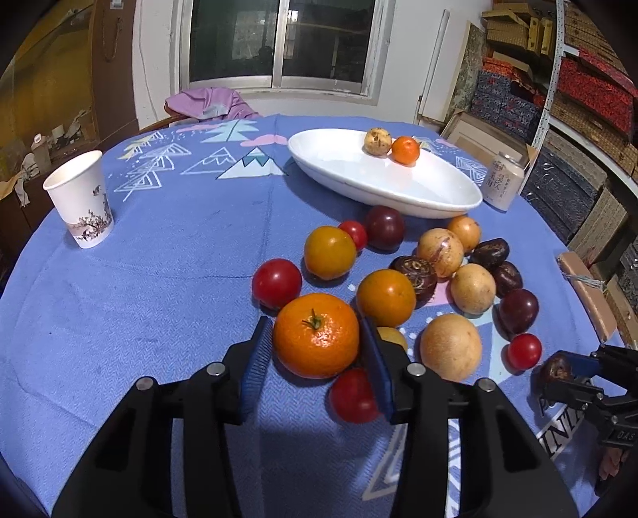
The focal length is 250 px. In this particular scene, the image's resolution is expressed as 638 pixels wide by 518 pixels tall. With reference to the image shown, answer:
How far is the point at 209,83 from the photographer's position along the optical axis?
1023mm

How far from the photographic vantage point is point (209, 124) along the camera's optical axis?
43.1 centimetres

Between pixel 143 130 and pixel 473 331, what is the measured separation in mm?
1166

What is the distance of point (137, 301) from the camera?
146mm

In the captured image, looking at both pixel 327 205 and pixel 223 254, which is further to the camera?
pixel 327 205

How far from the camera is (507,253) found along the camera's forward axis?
0.184 meters

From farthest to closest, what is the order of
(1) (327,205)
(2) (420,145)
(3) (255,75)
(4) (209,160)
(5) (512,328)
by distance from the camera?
1. (3) (255,75)
2. (2) (420,145)
3. (4) (209,160)
4. (1) (327,205)
5. (5) (512,328)

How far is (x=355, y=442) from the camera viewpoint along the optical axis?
0.104 metres

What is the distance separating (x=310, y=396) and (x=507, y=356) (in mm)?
159

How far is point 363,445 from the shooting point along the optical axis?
0.337 ft

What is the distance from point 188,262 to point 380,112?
1.484 meters

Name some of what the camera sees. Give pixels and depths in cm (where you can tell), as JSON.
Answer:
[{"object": "pale speckled fruit", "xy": [377, 141], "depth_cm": 34.0}, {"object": "red cherry tomato", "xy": [353, 395], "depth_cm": 10.0}, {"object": "stemmed mandarin", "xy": [316, 336], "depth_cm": 10.6}, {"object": "yellow fruit", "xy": [393, 338]}, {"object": "blue tablecloth", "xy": [168, 255], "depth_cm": 18.2}, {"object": "white oval dish", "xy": [383, 187]}]

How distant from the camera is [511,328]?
148 mm

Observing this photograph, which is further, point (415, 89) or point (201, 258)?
point (415, 89)

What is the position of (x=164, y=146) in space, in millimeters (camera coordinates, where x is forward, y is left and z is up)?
(355, 279, 217)

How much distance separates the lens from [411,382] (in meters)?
0.071

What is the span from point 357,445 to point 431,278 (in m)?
0.121

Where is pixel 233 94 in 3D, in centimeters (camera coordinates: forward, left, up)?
(81.8, 34.3, 71.3)
